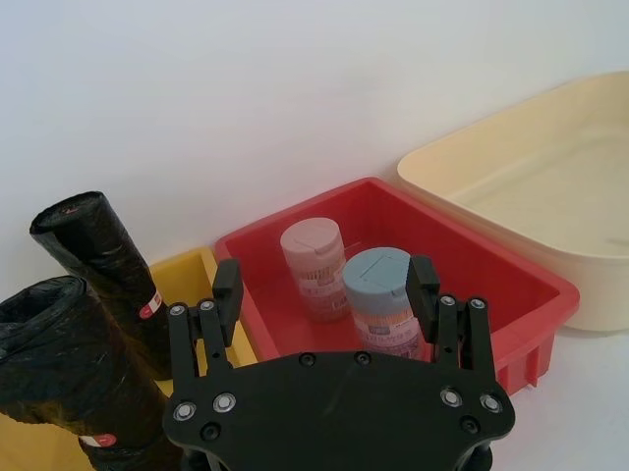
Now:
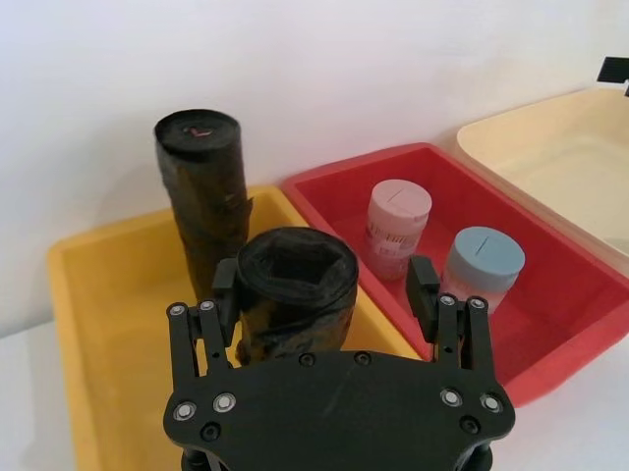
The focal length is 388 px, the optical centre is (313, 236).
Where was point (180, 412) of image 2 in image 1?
on the gripper
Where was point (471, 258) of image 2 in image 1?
[354, 282]
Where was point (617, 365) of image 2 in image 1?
[598, 387]
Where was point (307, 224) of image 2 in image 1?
hidden
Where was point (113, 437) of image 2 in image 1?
out of view
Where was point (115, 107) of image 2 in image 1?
[28, 205]
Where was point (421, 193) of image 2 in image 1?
[330, 227]
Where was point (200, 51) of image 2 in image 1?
[88, 148]
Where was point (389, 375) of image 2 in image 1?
on the gripper
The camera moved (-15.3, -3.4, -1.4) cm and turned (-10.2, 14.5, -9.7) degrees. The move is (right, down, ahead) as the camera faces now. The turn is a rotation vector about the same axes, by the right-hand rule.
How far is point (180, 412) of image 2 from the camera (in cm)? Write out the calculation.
Same point in image 1: it moves with the camera, so can't triangulate
Depth: about 10.1 cm
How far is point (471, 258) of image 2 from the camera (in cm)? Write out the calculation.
Same point in image 1: (354, 282)
Lens distortion: small
Corrected for the turn = (354, 282) rotated by (10.2, -14.5, 9.7) degrees = (253, 211)
Shift in x = 253 - 471 = -218 px
Pixels from centre = 253 - 313 = -60 px
Depth = (focal length * move right - pixels from centre * move ahead) / shift = (388 * (-15.3) - (-60) * (-1.4)) / (-218) = (-5936.4 - 84) / (-218) = -6020.4 / (-218) = 27.6 cm
